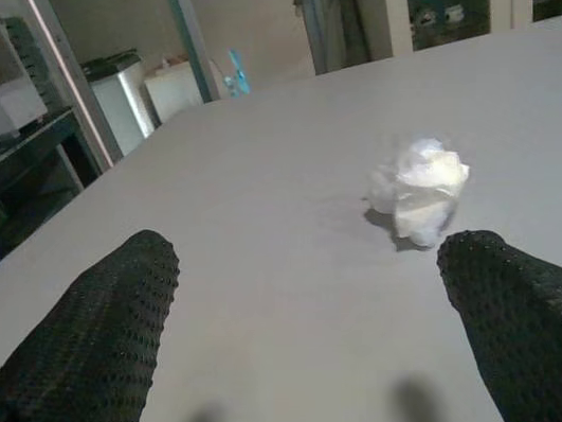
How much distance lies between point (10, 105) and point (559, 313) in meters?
1.219

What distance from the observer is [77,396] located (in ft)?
0.192

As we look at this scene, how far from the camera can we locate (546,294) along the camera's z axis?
6.9 centimetres

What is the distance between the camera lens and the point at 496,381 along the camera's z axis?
81mm

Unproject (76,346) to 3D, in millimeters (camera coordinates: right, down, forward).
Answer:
(-30, 20, 61)

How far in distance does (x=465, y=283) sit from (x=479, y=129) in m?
0.272

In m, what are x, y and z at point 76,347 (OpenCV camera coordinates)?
(-0.030, 0.020, 0.061)

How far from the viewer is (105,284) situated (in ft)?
0.238

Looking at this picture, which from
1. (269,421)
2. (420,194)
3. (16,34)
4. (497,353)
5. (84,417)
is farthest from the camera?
(16,34)

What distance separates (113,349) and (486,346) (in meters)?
0.070

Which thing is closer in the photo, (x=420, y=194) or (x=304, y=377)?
(x=304, y=377)

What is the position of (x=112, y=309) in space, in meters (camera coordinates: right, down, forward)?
(-0.028, 0.016, 0.069)

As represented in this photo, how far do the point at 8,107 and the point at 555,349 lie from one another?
121.4cm

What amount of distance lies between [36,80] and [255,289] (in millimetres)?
1268

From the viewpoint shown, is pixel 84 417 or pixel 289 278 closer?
pixel 84 417

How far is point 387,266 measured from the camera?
0.217m

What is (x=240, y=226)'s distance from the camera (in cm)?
30.1

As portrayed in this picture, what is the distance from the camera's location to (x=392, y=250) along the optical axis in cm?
22.8

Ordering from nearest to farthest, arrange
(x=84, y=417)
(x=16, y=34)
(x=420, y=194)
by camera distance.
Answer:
(x=84, y=417) < (x=420, y=194) < (x=16, y=34)

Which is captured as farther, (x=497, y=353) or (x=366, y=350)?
(x=366, y=350)

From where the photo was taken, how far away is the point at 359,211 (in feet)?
0.894

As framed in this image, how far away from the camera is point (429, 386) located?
5.93 inches

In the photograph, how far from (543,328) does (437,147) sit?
174 millimetres
